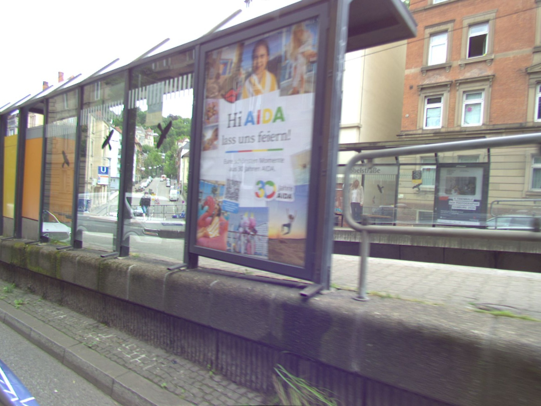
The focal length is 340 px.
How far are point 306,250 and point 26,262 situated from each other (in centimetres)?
845

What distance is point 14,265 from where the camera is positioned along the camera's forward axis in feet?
19.4

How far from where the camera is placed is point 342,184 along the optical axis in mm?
2101

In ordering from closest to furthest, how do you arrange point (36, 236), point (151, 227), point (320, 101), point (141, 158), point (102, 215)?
1. point (320, 101)
2. point (102, 215)
3. point (36, 236)
4. point (141, 158)
5. point (151, 227)

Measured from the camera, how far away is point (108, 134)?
386 cm

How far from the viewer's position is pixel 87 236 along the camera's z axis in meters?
7.00

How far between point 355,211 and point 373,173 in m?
0.25

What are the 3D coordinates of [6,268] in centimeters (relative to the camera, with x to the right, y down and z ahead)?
(-463, 112, 590)

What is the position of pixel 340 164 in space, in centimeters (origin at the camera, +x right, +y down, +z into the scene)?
(44, -23, 209)

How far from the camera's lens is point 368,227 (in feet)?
6.67

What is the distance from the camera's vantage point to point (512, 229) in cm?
162

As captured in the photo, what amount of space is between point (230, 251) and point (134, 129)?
10914 mm

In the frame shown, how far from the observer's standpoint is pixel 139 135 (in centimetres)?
1496

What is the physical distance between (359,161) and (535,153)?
33.9 inches

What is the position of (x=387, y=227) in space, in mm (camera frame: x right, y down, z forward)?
(689, 139, 1980)

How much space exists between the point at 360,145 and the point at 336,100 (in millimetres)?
344

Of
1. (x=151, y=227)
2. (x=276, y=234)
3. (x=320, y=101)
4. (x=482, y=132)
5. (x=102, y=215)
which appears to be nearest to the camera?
(x=482, y=132)

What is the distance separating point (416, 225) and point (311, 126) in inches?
36.5

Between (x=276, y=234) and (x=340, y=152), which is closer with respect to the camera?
(x=340, y=152)

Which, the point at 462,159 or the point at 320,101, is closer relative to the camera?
the point at 462,159

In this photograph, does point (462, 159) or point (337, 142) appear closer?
point (462, 159)

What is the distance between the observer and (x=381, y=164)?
2.01 meters

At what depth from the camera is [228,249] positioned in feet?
47.5
